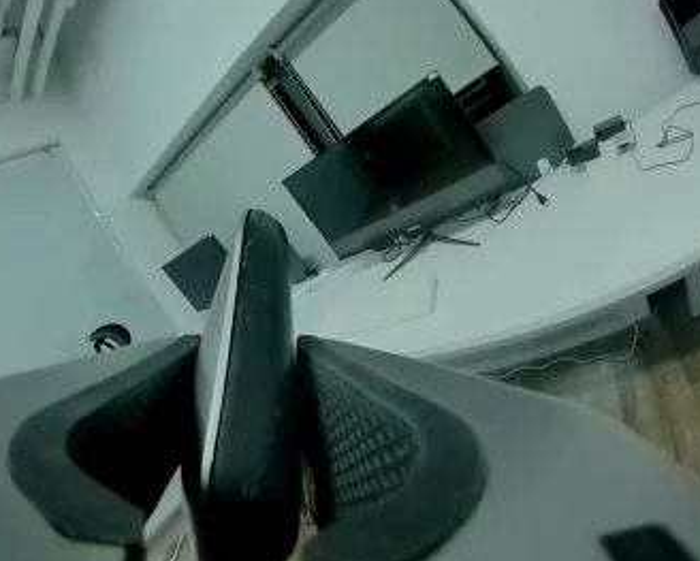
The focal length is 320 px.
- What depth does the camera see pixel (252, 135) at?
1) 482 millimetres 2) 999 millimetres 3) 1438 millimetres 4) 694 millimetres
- 3
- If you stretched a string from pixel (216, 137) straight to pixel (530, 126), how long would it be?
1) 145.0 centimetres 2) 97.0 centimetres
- 1
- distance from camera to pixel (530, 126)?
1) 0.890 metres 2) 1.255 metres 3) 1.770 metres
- 1
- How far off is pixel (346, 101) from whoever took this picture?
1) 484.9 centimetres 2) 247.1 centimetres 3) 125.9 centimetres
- 3
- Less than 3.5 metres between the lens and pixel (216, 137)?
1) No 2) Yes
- 2
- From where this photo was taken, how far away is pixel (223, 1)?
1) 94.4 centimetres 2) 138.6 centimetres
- 1
